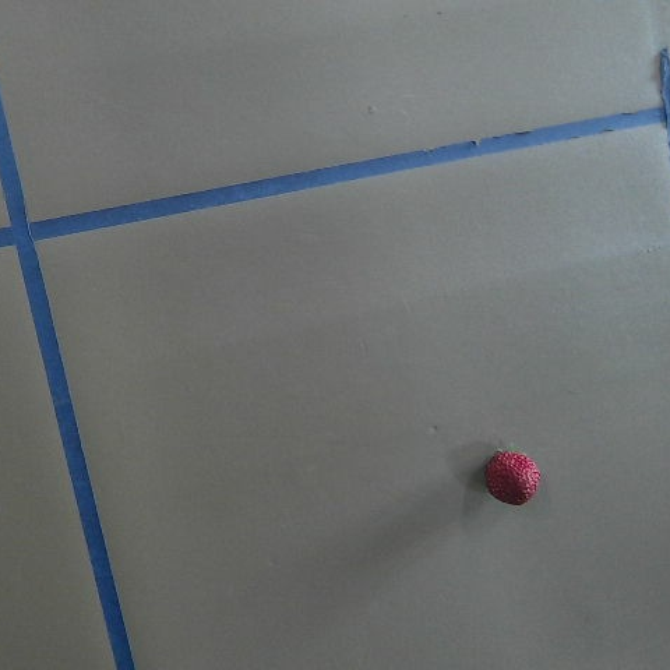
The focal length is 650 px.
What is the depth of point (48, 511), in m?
0.353
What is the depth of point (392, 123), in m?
0.378
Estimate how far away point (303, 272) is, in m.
0.372
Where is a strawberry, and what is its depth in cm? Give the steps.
Location: (512, 478)
Opposite edges: (505, 503), (517, 453)
Size in the image = √((517 − 505)² + (503 − 453)²) = 51 px
Real size ≈ 3.0 cm
Depth = focal length × real size ÷ size in the image = 650 × 3.0 ÷ 51 = 38.2 cm
